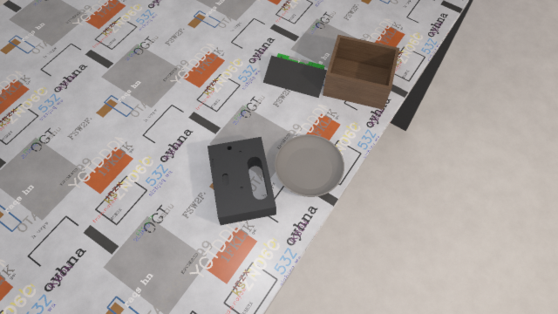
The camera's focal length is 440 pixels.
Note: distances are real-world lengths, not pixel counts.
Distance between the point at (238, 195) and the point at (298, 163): 18.4 centimeters
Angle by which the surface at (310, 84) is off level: 24 deg
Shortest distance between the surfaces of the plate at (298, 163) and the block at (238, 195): 1.8 centimeters
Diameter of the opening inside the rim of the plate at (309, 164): 16.4 centimeters
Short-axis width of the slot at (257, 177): 3.4 centimeters
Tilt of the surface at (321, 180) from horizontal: 2 deg
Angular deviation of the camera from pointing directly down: 28 deg
